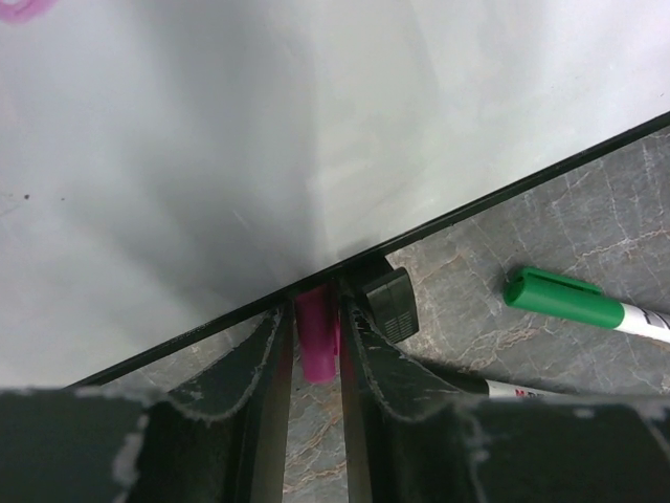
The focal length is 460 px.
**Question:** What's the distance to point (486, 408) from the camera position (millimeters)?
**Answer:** 35 millimeters, roughly.

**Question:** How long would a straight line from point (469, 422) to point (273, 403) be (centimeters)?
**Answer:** ~5.6 centimeters

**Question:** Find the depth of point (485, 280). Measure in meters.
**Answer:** Maybe 0.161 meters.

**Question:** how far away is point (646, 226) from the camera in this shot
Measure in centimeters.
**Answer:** Estimated at 16.8 centimeters.

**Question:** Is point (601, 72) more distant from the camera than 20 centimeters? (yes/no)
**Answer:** no

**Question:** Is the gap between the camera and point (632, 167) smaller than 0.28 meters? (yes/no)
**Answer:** yes

